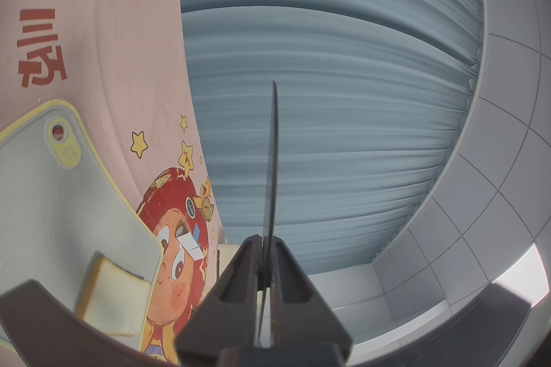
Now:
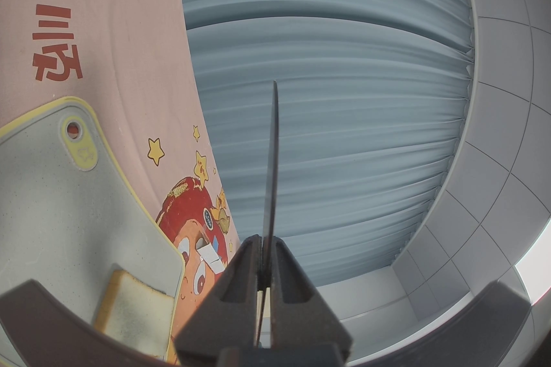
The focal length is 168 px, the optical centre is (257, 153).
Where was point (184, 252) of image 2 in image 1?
[163, 240]
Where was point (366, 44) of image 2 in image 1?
[370, 44]
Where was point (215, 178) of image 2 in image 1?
[200, 167]
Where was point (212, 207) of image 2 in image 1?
[195, 196]
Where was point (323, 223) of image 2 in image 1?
[307, 216]
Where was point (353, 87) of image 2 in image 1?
[350, 86]
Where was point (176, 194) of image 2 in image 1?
[158, 185]
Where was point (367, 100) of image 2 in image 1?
[363, 100]
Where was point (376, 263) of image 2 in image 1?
[356, 259]
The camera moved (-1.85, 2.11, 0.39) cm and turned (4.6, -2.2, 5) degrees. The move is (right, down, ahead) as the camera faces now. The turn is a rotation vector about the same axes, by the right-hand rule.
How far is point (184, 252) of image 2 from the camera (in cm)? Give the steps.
In image 1: (163, 240)
Lens distortion: too large to triangulate
Depth by eye ≈ 23.2 cm
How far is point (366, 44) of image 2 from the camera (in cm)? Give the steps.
In image 1: (370, 44)
Lens distortion: too large to triangulate
Depth by eye ≈ 75.3 cm
